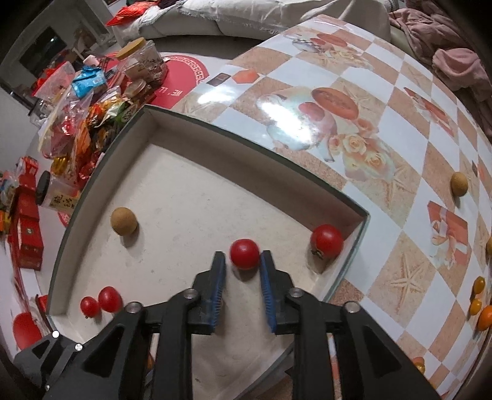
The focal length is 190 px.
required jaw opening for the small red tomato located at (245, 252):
1.8 centimeters
